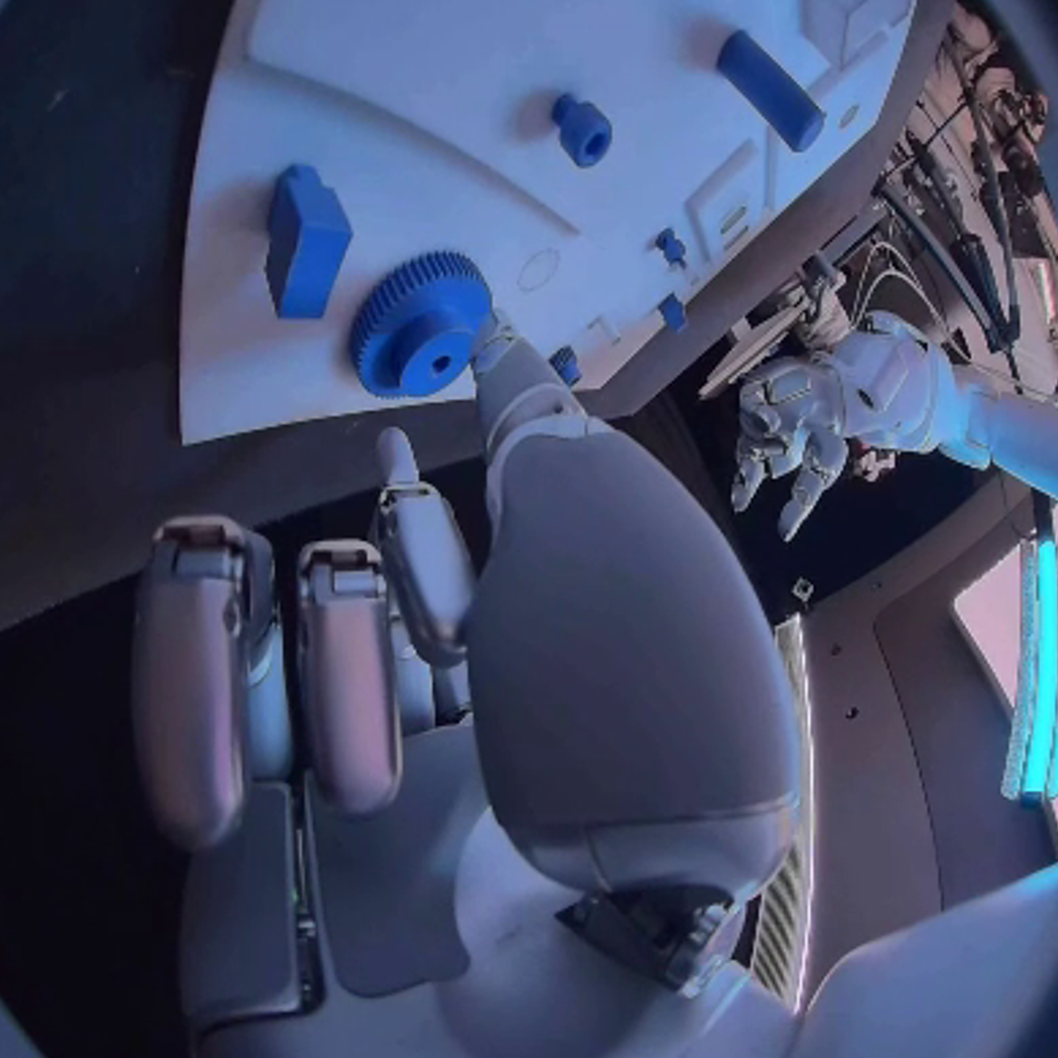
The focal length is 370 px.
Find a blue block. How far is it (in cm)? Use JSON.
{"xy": [305, 237], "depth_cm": 6.2}
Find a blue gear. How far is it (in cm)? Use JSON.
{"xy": [420, 327], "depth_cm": 12.4}
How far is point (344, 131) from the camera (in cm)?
7.0
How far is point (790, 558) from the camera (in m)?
2.317
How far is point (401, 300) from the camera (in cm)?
11.6
